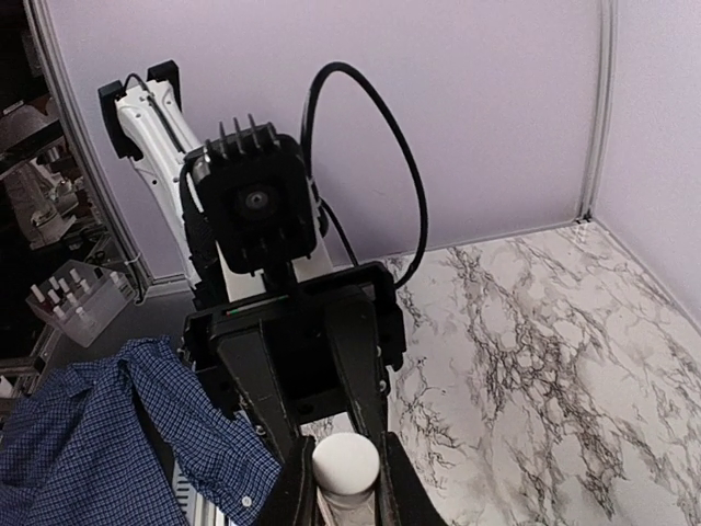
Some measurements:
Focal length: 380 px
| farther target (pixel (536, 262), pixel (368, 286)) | pixel (536, 262) |
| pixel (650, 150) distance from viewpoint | 53.0 cm |
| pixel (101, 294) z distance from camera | 66.5 cm |
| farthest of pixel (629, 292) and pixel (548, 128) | pixel (548, 128) |
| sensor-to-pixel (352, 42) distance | 55.1 cm |
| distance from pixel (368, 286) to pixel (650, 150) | 70.9 cm |
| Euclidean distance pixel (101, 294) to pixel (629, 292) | 101.3 cm |
